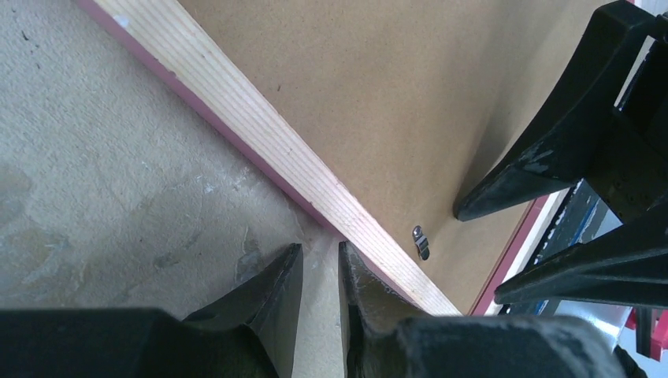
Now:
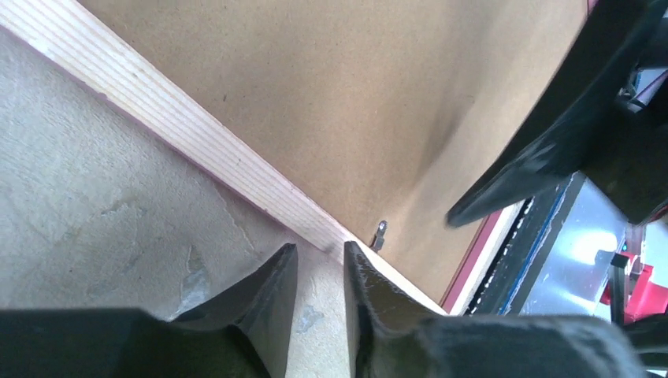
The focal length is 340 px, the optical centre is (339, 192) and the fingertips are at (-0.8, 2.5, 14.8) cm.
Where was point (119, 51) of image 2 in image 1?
[191, 32]
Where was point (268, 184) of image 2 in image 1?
[315, 177]
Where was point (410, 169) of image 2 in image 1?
[446, 175]
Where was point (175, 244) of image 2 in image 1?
[234, 223]
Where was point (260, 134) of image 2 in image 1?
[309, 126]
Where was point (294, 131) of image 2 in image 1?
[340, 127]
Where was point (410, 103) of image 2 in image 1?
[450, 108]
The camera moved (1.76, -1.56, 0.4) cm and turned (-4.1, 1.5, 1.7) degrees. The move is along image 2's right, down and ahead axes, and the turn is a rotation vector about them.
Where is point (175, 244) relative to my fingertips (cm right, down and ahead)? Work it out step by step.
In image 1: (234, 223)
Lens distortion: small
With the camera's turn undone = (234, 223) rotated by (4.1, -1.5, -1.7) degrees = (225, 202)
Shift in x = 225 - 175 = 50 px
Pixels from centre = 225 - 339 = -114 px
Depth = (focal length * move right - pixels from centre * move ahead) / shift = (340 * 1.76 - (-114) * 0.4) / 50 = (598.4 - (-45.6)) / 50 = 644 / 50 = 12.9 cm
Right of the camera = (x - centre x) * depth / focal length = (175 - 339) * 12.9 / 340 = -6.2 cm
Down from the camera = (y - centre y) * depth / focal length = (244 - 192) * 12.9 / 340 = 2.0 cm
From the fingertips = (right, down, depth) - fingertips = (-6.2, 2.0, 12.9) - (-0.8, 2.5, 14.8) = (-5.4, -0.5, -1.9) cm
Would closing now pinch that exact spot? no
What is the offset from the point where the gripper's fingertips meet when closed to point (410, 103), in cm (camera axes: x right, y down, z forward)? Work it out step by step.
In image 1: (450, 108)
Lens distortion: small
With the camera's turn undone = (450, 108) rotated by (4.1, -1.5, -1.7) degrees = (440, 79)
Shift in x = 440 - 410 = 30 px
Pixels from centre = 440 - 339 = 101 px
Depth = (focal length * move right - pixels from centre * move ahead) / shift = (340 * 1.76 - 101 * 0.4) / 30 = (598.4 - 40.4) / 30 = 558 / 30 = 18.6 cm
Right of the camera = (x - centre x) * depth / focal length = (410 - 339) * 18.6 / 340 = 3.9 cm
Down from the camera = (y - centre y) * depth / focal length = (103 - 192) * 18.6 / 340 = -4.9 cm
From the fingertips = (right, down, depth) - fingertips = (3.9, -4.9, 18.6) - (-0.8, 2.5, 14.8) = (4.7, -7.4, 3.8) cm
Would closing now pinch that exact spot? no
